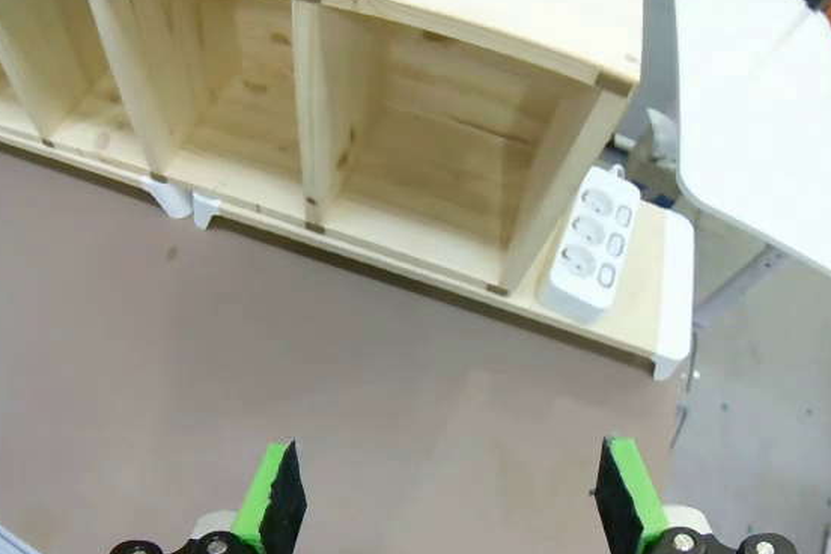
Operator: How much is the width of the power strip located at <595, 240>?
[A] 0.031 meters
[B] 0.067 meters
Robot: B
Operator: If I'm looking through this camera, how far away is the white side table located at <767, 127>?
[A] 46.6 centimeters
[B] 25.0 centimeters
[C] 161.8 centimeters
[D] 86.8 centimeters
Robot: D
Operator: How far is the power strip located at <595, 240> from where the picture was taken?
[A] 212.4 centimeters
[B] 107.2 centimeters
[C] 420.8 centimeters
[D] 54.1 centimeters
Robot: D
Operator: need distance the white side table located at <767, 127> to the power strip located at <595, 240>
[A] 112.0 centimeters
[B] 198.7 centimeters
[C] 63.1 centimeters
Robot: C
